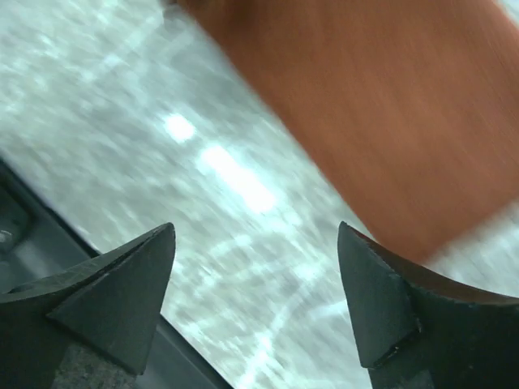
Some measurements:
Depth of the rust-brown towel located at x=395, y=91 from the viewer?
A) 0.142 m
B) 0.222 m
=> B)
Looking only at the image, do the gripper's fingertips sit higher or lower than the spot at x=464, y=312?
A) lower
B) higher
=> B)
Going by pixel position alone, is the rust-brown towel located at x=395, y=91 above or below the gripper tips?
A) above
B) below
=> A)
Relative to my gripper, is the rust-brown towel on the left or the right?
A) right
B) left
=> A)
